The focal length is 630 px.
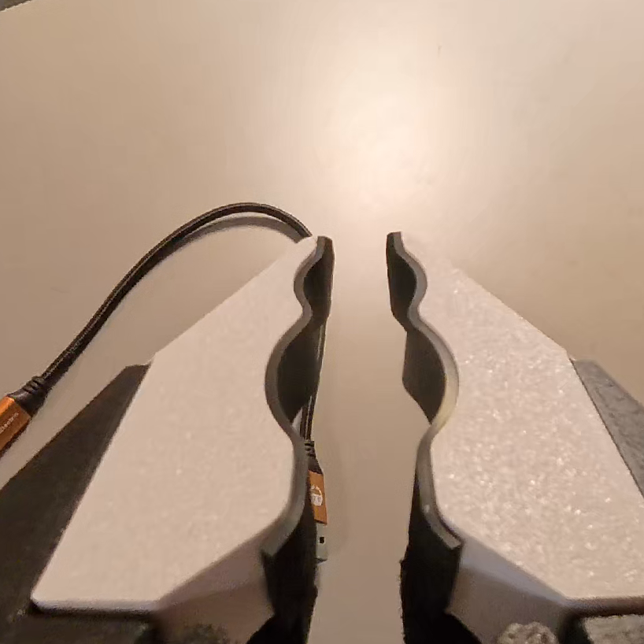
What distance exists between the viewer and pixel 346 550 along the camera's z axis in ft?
0.735

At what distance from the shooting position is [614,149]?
0.340 m

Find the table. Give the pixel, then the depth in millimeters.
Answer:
(590,205), 317 millimeters

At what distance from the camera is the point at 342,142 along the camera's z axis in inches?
12.57

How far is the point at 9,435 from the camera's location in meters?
0.227

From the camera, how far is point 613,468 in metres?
0.076

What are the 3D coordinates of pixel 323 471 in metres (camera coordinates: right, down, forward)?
(0.002, 0.054, 0.235)

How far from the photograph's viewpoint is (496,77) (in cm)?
35.8

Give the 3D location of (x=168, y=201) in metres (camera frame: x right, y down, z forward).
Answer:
(-0.068, -0.055, 0.289)

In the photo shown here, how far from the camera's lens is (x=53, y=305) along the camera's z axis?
258mm

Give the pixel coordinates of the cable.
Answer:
(149,262)

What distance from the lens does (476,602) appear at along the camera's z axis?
0.071 meters
